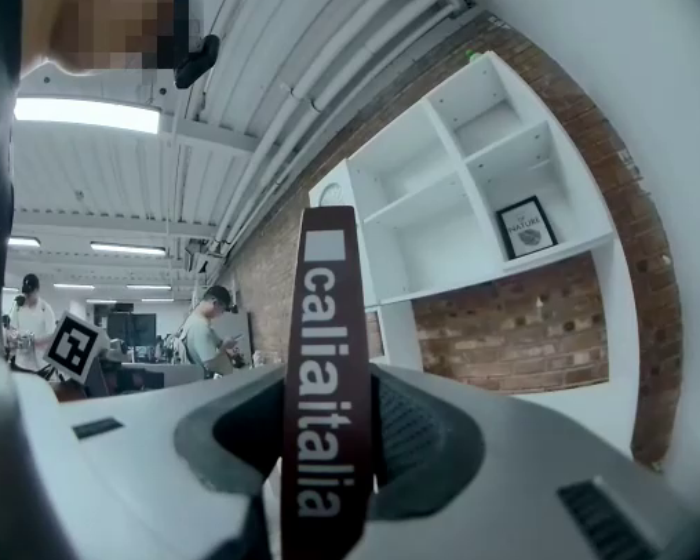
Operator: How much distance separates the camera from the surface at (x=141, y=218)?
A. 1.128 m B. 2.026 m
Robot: B.
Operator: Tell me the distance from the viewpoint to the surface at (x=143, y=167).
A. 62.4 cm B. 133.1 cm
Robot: B.
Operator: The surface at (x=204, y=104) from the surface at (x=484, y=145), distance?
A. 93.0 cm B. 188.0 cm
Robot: B.
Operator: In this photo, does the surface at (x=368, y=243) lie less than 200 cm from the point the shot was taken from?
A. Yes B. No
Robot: A.
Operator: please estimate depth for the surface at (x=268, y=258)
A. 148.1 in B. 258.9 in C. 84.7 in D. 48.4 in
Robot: C.
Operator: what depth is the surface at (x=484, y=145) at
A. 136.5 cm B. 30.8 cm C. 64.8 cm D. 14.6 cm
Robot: C.
